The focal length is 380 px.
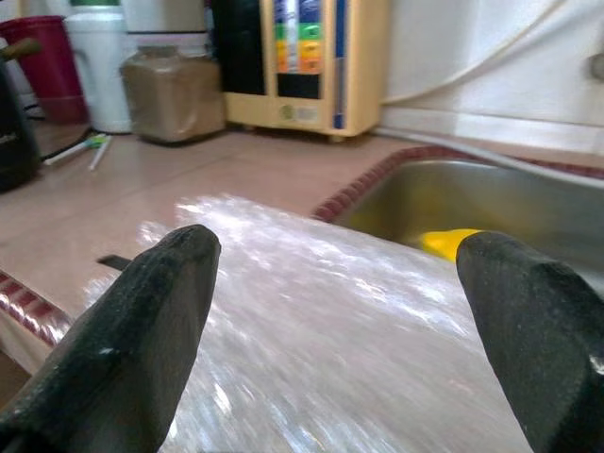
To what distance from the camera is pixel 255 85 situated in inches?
20.96

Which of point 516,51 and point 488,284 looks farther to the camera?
point 516,51

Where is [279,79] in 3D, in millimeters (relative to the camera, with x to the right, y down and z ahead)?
(-29, -192, 510)

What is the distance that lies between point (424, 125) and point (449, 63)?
0.312ft

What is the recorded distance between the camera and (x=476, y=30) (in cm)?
51.9

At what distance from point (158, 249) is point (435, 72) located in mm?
586

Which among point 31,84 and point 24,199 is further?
point 31,84

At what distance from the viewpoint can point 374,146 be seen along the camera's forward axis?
0.529 metres

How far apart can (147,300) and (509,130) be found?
1.976 ft

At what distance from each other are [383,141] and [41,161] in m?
0.439

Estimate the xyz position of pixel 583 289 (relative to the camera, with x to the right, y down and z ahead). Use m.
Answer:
(0.050, 0.012, 0.066)

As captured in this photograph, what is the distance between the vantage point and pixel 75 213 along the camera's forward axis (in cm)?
36.1

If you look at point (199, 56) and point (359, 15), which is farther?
point (199, 56)

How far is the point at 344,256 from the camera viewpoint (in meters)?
0.218

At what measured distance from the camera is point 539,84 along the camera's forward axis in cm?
50.8

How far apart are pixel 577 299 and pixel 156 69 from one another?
524 millimetres

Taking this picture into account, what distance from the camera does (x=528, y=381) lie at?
0.071 meters

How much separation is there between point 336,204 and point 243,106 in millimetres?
267

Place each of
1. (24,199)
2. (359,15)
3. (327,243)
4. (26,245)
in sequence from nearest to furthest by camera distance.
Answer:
1. (327,243)
2. (26,245)
3. (24,199)
4. (359,15)

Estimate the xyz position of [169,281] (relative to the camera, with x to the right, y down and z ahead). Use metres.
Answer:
(-0.024, 0.011, 0.069)

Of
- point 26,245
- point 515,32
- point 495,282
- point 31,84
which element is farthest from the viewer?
point 31,84

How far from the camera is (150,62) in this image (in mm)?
488

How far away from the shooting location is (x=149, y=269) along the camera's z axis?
7.0 cm
